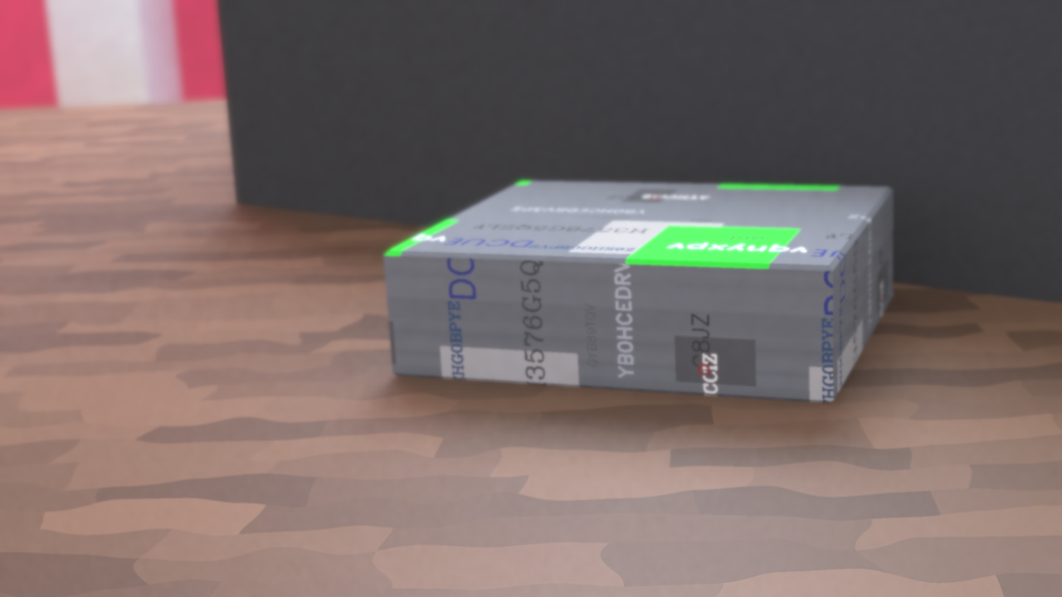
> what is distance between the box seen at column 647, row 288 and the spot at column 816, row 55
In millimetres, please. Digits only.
100
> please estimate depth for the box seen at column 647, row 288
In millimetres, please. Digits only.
284
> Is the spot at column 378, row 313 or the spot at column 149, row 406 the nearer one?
spot at column 149, row 406
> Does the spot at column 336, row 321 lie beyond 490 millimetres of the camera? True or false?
false
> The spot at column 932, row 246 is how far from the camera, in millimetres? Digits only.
349
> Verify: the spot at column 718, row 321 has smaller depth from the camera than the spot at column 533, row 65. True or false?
true
